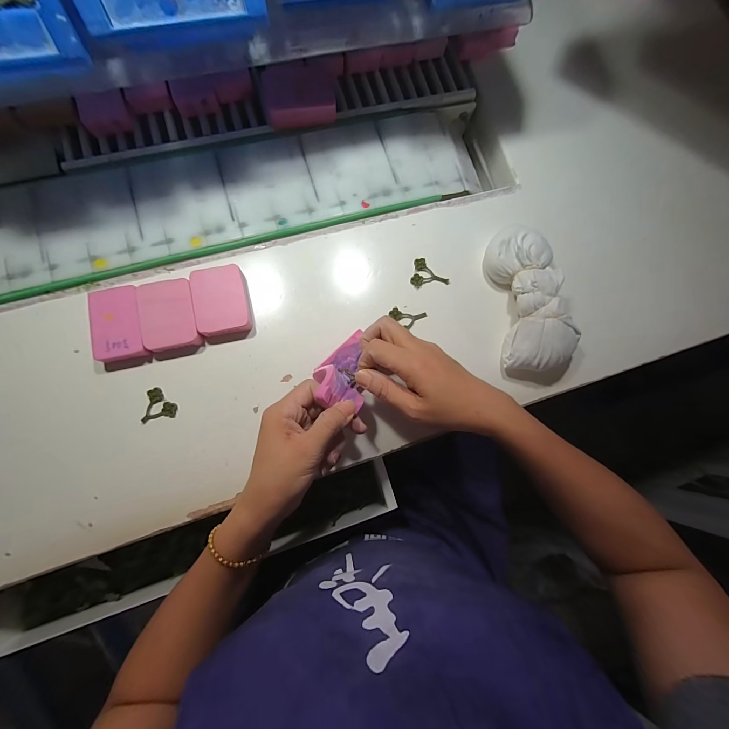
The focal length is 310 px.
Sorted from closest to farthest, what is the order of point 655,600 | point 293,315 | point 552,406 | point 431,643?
1. point 431,643
2. point 655,600
3. point 293,315
4. point 552,406

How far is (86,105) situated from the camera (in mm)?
333

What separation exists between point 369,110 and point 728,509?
1044mm

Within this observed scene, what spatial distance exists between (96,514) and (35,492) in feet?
0.193

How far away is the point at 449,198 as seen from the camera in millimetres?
381

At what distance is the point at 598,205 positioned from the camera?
50.3 cm

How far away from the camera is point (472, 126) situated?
0.420m

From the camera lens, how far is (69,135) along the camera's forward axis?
0.338 metres

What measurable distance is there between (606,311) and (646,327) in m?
0.069

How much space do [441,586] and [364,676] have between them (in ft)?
0.284

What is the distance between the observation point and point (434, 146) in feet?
1.253

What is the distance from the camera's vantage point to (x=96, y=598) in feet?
1.155

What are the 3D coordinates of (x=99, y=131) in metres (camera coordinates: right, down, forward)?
(-0.290, -0.255, 0.341)

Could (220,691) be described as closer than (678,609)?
Yes

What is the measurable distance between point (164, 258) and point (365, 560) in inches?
14.83

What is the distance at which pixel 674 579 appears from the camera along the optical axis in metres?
0.245

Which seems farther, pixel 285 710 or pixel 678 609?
pixel 678 609

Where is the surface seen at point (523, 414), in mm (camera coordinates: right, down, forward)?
(143, 45, 280)

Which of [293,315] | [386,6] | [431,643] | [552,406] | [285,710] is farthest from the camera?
[552,406]

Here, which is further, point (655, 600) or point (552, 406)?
point (552, 406)

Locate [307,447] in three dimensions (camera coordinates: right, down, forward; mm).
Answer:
(-45, 66, 246)

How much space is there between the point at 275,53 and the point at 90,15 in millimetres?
126

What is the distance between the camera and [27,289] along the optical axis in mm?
310
